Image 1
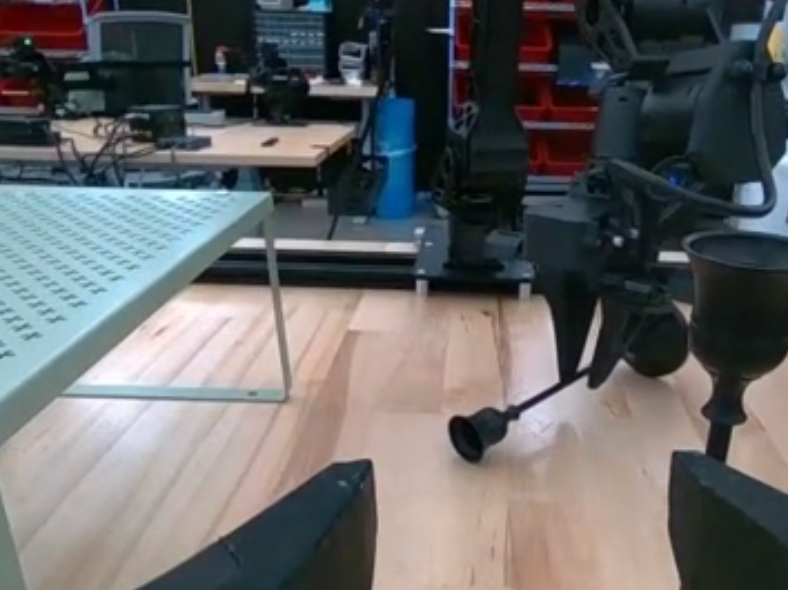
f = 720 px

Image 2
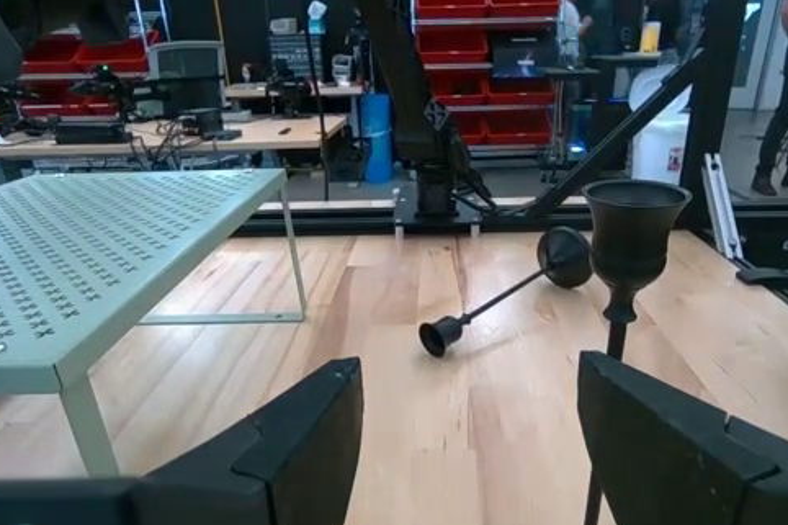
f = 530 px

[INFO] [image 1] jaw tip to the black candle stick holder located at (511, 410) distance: 35.4 cm
